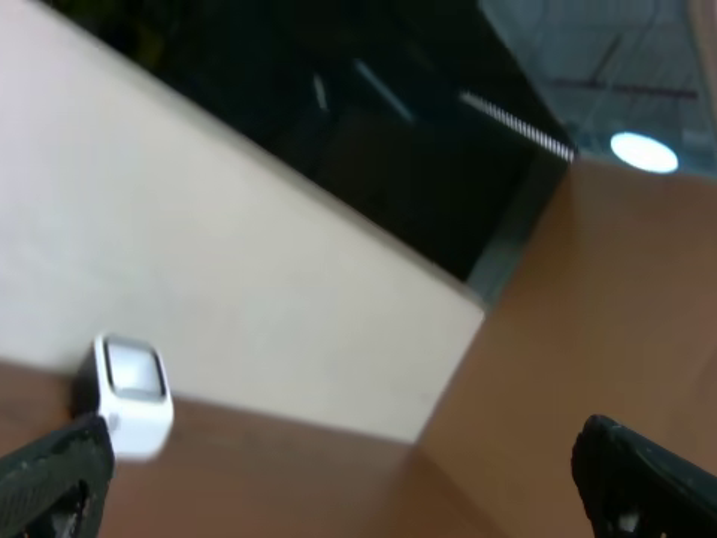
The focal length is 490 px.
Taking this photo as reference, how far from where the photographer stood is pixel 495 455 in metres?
1.022

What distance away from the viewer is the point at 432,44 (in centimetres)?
118.8

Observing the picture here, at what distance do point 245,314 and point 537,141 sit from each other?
98.4 centimetres

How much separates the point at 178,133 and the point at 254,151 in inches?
4.26

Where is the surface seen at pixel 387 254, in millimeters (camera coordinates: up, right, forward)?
(25, 51, 875)

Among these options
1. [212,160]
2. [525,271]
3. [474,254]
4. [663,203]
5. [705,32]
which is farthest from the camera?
[474,254]

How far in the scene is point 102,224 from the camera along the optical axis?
566 millimetres

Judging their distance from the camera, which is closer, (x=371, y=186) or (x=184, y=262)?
(x=184, y=262)

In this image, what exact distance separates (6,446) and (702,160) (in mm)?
1191

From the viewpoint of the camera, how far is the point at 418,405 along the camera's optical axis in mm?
1115

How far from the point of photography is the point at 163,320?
2.162 feet

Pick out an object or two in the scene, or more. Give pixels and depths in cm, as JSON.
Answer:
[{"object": "brown cardboard-coloured panel", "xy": [637, 301], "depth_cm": 95.1}, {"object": "scanner", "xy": [132, 392], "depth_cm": 51.7}]

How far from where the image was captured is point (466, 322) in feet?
3.631

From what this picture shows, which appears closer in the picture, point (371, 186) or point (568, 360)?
point (568, 360)

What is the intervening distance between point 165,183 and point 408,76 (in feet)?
2.567

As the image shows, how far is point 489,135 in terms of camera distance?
1354mm

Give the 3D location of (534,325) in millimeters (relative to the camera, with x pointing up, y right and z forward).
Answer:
(-122, 381, 1069)

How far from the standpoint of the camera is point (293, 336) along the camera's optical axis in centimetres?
81.2
